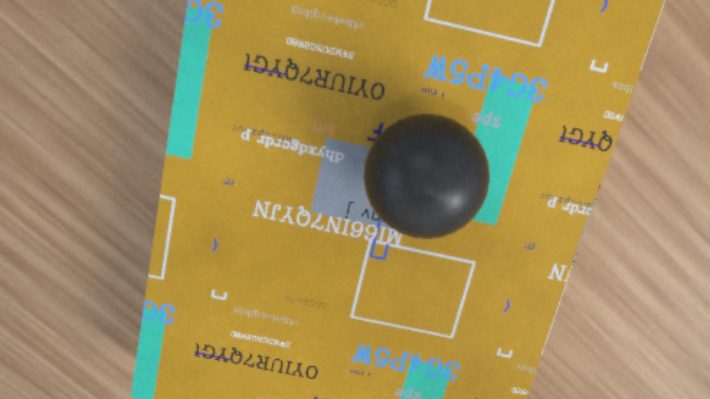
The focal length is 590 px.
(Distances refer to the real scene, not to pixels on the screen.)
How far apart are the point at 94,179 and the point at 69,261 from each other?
40 millimetres

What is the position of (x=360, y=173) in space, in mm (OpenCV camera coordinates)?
(2, -10, 225)

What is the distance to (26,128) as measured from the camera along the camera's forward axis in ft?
0.799

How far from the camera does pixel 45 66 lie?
0.775ft

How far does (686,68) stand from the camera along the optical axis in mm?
237

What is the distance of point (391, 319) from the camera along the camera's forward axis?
0.242m

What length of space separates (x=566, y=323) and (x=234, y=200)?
0.159 meters

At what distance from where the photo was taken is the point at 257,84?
21.5 cm

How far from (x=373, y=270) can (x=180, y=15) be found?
12.6cm

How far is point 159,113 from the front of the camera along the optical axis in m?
0.242

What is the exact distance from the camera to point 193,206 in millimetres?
228

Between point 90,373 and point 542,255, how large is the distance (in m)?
0.210

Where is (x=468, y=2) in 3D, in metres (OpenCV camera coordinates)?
(0.040, -0.070, 0.207)

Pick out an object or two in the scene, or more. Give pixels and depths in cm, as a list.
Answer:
- ball [427,176]: 18.1 cm
- book [298,128]: 22.0 cm

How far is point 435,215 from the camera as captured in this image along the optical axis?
0.186 metres
